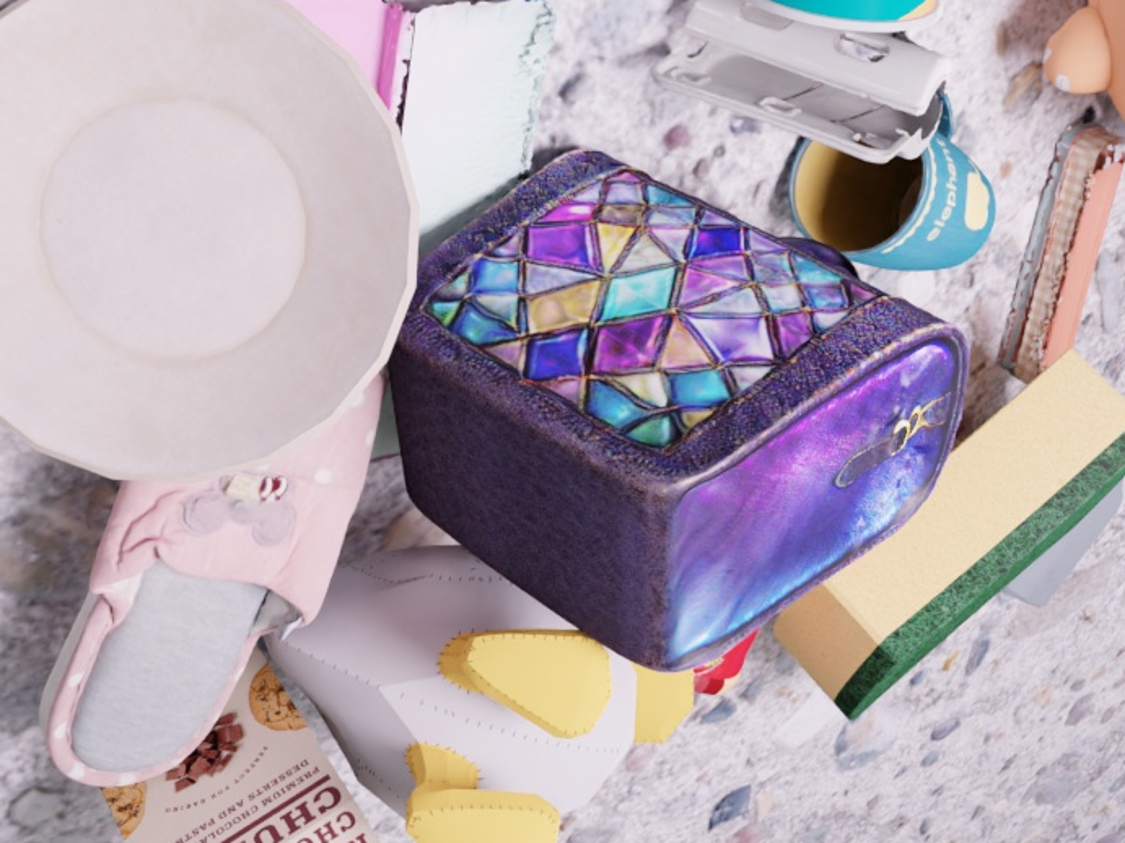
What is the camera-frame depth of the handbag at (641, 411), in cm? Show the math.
Edges: (421, 261), (876, 547)
Physical size across the line of sight ≈ 24.2 cm
Size in pixels = √((876 - 421)² + (547 - 261)²) = 537 px
Focal length ≈ 1490 px
Distance from the camera = focal length · physical size / size in pixels = 1490 · 24.2 / 537 = 67.1 cm
